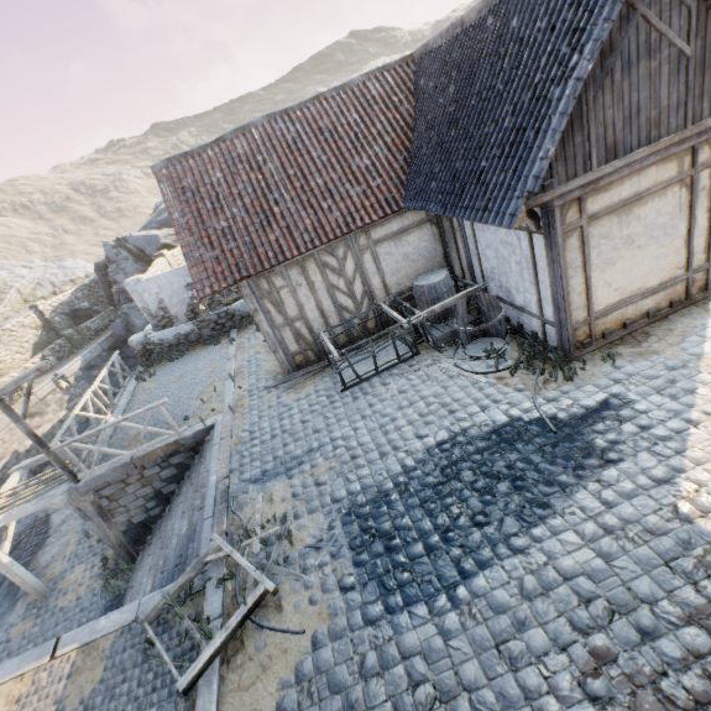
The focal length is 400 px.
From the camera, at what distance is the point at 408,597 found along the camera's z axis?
490 centimetres

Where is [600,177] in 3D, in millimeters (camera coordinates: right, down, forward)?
(3692, -2705, 6154)

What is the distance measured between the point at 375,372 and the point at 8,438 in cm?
1792

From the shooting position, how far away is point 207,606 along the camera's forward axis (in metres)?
5.65

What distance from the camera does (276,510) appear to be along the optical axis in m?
6.85

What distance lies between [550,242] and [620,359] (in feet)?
8.04

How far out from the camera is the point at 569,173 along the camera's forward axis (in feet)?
19.9

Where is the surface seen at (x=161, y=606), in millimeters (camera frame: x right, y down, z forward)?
(-2906, 3735, 5787)

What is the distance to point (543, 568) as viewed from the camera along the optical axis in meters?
4.69

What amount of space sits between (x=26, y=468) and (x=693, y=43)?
18.8m

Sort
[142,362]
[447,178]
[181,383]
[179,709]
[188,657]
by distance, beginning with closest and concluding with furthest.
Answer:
[179,709] < [188,657] < [447,178] < [181,383] < [142,362]

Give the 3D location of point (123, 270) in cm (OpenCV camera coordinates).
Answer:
(-1404, -515, 2322)

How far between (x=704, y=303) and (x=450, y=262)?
5183 mm

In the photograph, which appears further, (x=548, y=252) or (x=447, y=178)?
(x=447, y=178)

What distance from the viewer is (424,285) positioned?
9644 millimetres

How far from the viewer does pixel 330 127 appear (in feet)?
34.1

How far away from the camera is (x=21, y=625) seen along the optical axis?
11.0 m

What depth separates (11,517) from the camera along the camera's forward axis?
33.5ft

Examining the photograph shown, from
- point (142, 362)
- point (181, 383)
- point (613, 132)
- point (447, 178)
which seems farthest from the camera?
point (142, 362)

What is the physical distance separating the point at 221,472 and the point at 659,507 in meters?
7.23

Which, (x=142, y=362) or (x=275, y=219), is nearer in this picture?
(x=275, y=219)

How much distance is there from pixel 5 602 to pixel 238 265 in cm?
1310

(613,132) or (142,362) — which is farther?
(142,362)
